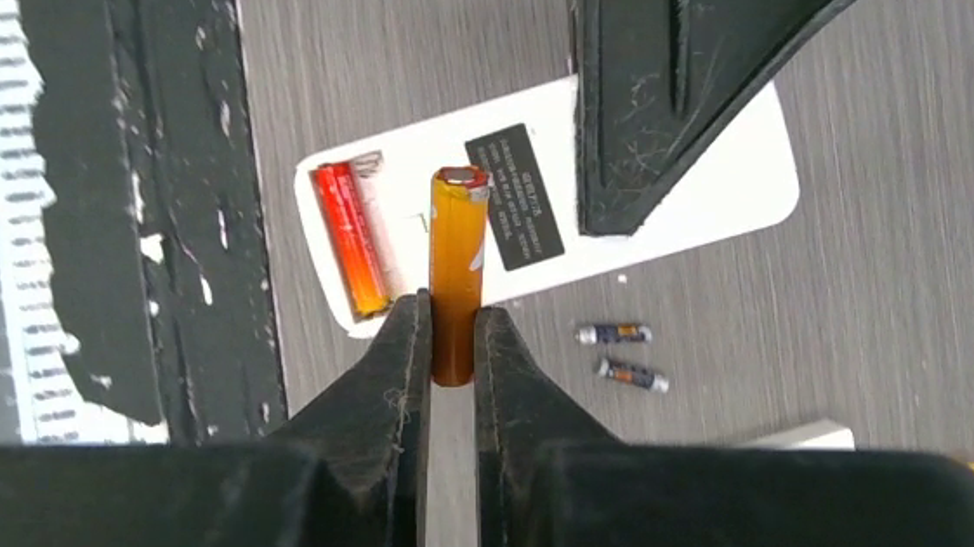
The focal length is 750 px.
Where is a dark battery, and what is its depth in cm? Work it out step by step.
Position in the image: (620, 372)
Opposite edges: (598, 364), (668, 384)
Size in the image = √((668 − 598)² + (384 − 364)²) = 73 px
Real size ≈ 4.3 cm
Depth = focal length × real size ÷ size in the image = 750 × 4.3 ÷ 73 = 44.2 cm
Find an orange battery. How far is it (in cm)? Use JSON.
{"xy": [462, 183], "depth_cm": 13.0}
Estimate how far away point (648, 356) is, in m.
0.43
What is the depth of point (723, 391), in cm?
43.6
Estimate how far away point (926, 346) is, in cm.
45.8
